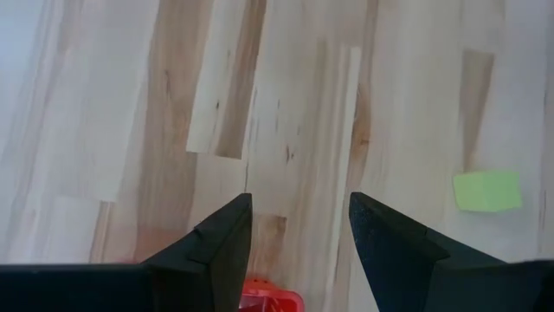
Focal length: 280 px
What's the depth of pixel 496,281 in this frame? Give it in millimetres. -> 44
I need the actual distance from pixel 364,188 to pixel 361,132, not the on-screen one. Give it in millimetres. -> 47
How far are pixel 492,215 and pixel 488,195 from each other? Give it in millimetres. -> 49
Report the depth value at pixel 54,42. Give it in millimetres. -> 219
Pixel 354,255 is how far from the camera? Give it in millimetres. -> 227
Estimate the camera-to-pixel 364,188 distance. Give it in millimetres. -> 233
